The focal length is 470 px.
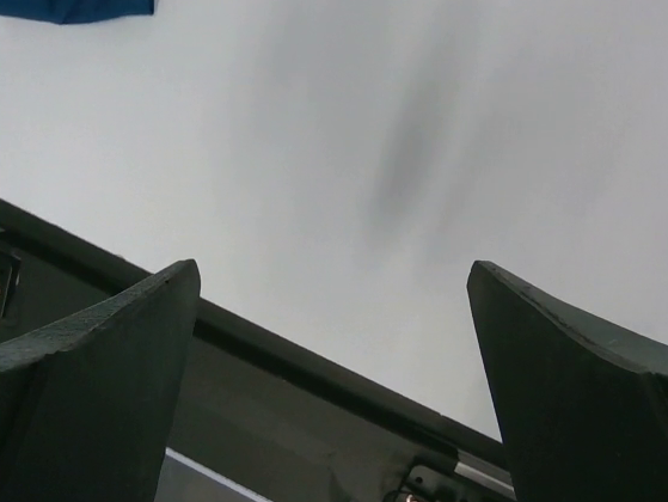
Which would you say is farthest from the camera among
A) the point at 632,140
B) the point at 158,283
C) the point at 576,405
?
the point at 632,140

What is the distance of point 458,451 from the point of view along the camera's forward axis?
0.40 m

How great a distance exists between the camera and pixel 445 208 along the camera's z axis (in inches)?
14.89

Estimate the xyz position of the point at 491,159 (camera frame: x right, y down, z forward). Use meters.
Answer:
(0.124, -0.072, 0.367)

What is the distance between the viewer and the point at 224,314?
42.6 cm

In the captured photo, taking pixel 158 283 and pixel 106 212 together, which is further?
pixel 106 212

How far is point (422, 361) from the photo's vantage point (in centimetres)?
39.7

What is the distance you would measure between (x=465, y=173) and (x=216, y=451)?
1.117 ft

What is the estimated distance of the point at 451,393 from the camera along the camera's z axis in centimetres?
39.5

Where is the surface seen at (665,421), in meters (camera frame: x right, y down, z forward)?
(0.047, 0.024, 0.066)

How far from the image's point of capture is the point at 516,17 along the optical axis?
0.35m

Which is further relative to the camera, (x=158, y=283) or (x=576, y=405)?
(x=158, y=283)

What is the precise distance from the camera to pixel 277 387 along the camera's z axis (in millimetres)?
422

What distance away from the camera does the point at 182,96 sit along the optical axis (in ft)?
1.34

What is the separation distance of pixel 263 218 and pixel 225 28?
0.16 meters

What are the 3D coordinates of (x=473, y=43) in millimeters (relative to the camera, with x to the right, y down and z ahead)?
(107, -160, 360)

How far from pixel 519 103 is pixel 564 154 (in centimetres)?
5.2

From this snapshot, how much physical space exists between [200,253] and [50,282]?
15.5cm

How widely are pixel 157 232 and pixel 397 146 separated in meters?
0.23

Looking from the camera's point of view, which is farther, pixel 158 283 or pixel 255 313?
pixel 255 313

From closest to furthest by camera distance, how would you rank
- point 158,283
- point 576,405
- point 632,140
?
point 576,405, point 158,283, point 632,140

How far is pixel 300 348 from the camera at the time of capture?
416 mm

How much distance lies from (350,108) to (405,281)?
0.15 m
